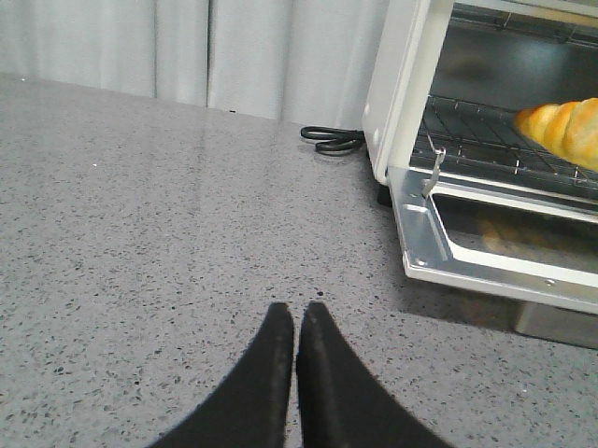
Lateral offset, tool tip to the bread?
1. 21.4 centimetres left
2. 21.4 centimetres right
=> 2
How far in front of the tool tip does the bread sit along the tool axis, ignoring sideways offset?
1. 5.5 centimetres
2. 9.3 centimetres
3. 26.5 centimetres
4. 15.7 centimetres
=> 3
